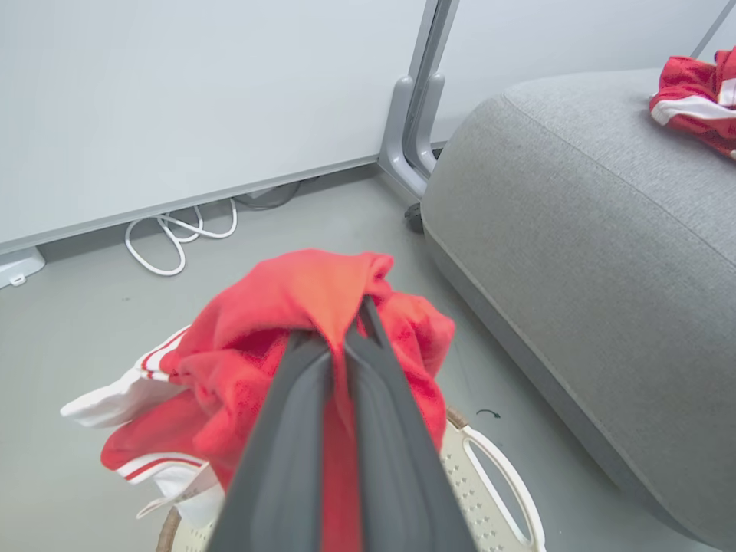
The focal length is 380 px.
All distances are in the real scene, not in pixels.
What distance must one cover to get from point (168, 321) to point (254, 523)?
598 millimetres

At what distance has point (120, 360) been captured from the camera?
51.5cm

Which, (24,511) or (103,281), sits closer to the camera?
(24,511)

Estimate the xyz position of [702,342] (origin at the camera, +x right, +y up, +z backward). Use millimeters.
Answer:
(289, -57, -331)

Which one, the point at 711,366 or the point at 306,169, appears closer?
the point at 711,366

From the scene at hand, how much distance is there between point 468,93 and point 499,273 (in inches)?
20.00

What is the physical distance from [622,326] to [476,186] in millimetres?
235

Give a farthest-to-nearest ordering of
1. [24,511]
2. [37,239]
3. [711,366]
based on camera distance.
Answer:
[37,239]
[24,511]
[711,366]

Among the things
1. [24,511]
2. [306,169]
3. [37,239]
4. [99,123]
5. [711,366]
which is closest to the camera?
[711,366]

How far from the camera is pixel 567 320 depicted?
43.7 centimetres

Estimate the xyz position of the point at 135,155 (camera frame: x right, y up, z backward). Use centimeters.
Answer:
(-34.5, 17.9, -52.9)

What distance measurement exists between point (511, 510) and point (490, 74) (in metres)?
0.80

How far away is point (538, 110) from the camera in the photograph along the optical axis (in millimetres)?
451

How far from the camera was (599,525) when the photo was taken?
1.579ft

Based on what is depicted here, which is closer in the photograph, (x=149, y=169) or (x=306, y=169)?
(x=149, y=169)

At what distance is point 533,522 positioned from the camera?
32.0cm

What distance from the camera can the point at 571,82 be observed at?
1.625ft

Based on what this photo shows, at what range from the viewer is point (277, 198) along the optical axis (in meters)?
0.78

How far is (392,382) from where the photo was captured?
0.228 ft

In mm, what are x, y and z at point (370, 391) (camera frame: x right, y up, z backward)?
(0, -21, -69)

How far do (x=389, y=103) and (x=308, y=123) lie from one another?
177 millimetres

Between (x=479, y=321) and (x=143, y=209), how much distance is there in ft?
1.97

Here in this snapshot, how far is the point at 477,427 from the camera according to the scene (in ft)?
1.78
